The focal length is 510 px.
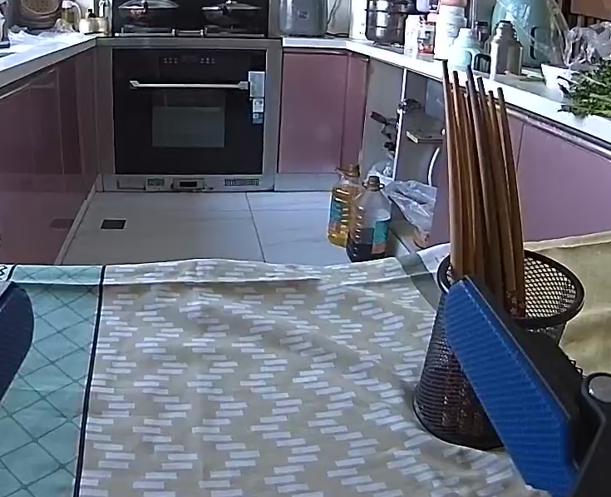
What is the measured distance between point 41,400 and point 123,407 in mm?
53

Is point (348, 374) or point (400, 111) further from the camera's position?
point (400, 111)

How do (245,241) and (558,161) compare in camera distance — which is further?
(245,241)

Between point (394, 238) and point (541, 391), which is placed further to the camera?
point (394, 238)

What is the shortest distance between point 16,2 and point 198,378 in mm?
2701

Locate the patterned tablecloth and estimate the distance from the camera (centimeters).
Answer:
[276,433], 29.9 centimeters

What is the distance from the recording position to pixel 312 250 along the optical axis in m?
2.145

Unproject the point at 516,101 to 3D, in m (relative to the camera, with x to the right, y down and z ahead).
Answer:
(0.521, -0.327, 1.133)

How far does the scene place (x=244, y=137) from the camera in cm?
253.5

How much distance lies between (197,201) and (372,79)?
1.034 meters

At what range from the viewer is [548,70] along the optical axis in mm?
1170

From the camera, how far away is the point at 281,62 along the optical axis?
2.390m

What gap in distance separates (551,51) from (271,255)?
1347 mm

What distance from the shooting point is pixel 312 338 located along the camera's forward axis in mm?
380

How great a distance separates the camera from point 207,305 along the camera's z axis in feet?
1.320

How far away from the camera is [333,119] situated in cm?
260.1

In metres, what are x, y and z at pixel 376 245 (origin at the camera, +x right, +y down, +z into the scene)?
(0.284, -0.008, 2.037)

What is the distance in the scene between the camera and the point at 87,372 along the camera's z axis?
321 millimetres

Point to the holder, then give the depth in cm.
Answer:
(455, 392), 28.6 cm
